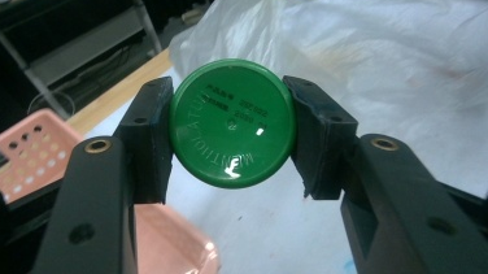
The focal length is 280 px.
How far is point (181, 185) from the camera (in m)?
0.31
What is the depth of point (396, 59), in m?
0.38
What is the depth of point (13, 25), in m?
1.32
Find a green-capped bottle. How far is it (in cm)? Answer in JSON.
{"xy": [232, 122], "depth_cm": 9.9}
